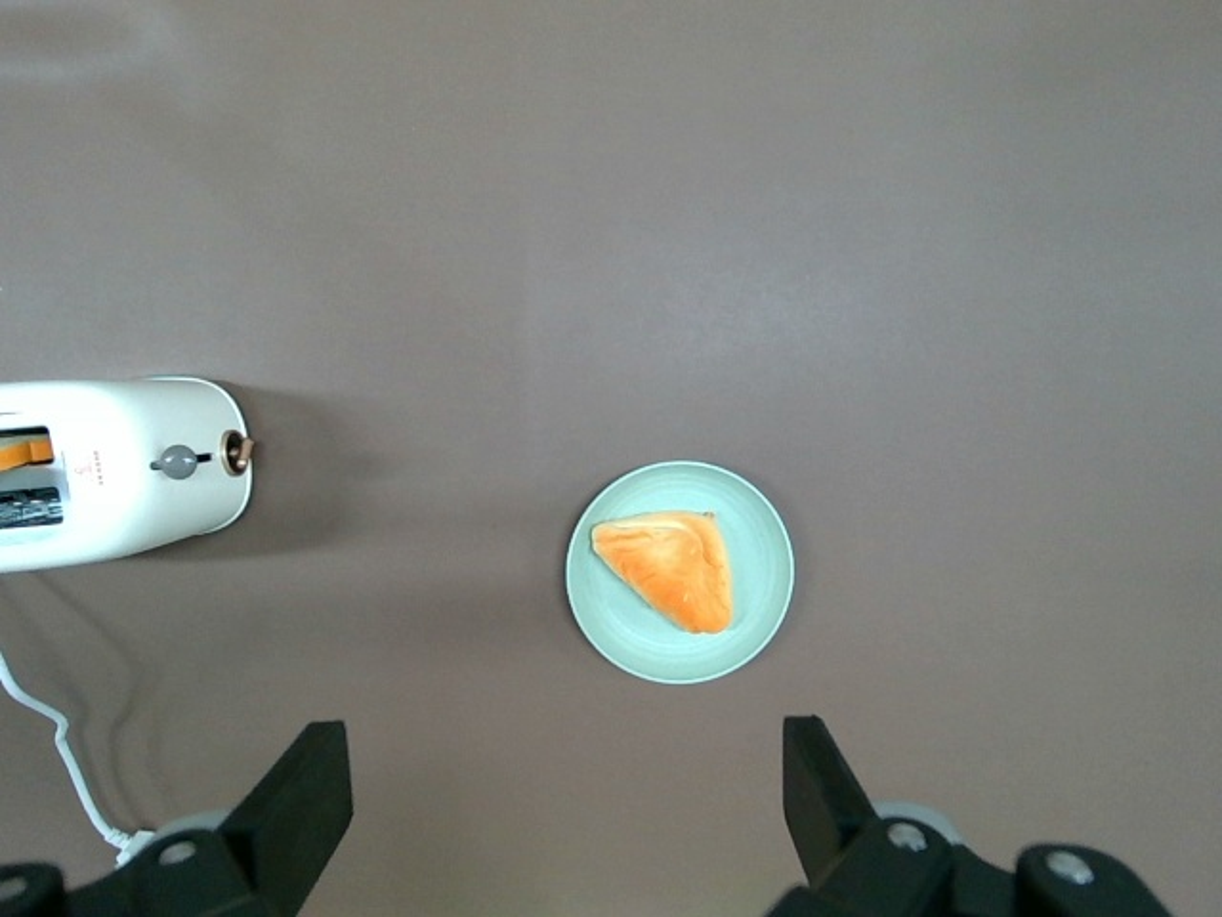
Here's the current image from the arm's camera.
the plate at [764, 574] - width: 20 cm
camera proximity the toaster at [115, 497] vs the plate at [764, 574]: the toaster
